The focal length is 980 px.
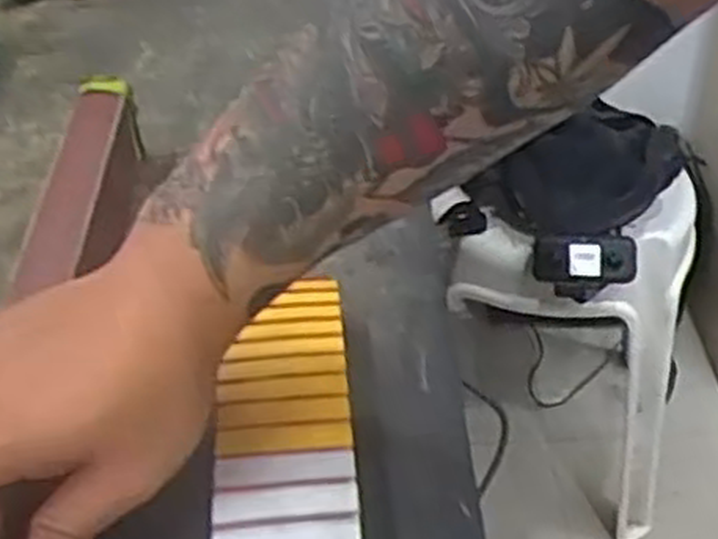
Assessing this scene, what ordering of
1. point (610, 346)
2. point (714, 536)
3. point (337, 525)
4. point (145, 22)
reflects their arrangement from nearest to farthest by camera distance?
1. point (337, 525)
2. point (145, 22)
3. point (714, 536)
4. point (610, 346)

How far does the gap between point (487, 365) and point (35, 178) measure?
1122mm

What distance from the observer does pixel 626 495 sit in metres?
1.256

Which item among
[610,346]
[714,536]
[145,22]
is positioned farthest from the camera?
[610,346]

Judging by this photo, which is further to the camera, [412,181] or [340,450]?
[340,450]

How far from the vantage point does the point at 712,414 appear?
1.443m

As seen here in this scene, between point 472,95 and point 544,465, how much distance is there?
43.75 inches

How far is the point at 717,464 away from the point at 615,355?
22.4 centimetres

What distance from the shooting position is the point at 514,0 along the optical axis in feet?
0.931

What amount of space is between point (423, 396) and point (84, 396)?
164mm

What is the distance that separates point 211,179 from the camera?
33.6 centimetres

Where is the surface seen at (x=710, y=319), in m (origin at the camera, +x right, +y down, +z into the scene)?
(0.502, 0.072, 1.391)

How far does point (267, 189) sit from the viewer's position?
0.325 m

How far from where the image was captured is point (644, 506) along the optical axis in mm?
1251

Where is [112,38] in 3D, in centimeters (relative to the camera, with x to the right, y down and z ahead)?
(-17.5, -16.4, 69.8)

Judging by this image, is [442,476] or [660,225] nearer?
[442,476]

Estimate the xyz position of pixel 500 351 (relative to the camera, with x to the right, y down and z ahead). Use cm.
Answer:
(22.9, 13.2, 159.1)

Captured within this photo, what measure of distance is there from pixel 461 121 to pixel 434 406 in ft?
0.563

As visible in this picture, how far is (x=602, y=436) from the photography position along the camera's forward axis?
140.1 cm

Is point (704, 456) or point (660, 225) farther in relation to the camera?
point (704, 456)

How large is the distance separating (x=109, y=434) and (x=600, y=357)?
1.270 m

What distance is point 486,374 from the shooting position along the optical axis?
1.614 metres

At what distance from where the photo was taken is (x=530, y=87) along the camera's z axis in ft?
0.986
